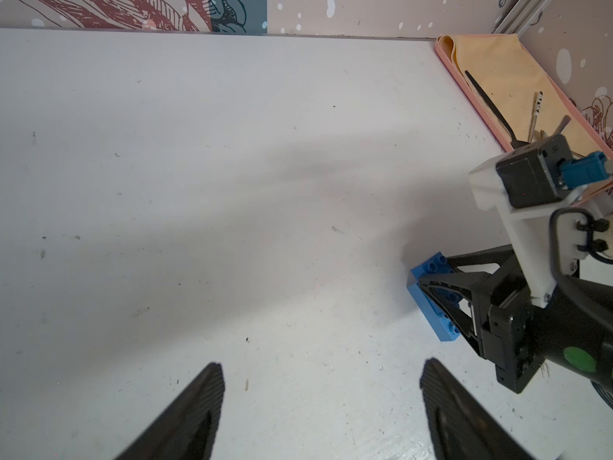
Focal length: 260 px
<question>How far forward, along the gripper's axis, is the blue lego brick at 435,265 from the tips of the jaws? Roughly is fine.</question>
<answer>The blue lego brick at 435,265: 16 centimeters.</answer>
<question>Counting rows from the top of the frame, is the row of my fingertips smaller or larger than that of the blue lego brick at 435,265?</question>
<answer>The row number is larger for the fingertips.</answer>
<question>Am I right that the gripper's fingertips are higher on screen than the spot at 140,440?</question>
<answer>Yes.</answer>
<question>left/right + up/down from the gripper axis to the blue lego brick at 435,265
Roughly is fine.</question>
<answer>It's 12 centimeters right and 7 centimeters down.</answer>
